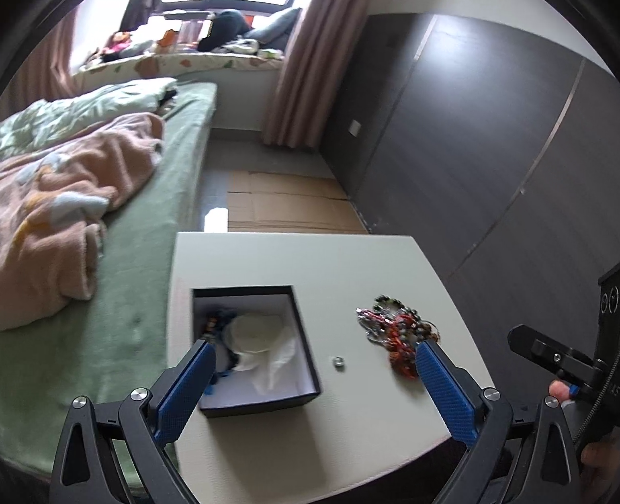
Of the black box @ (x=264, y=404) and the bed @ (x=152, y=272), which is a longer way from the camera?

The bed

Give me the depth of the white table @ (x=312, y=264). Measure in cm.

36.3 centimeters

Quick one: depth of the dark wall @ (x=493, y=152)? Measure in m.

0.568 meters

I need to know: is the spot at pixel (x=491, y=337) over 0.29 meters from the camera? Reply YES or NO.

YES

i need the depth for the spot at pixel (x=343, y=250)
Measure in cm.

40.4 centimeters

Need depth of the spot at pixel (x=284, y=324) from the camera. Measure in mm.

254 millimeters

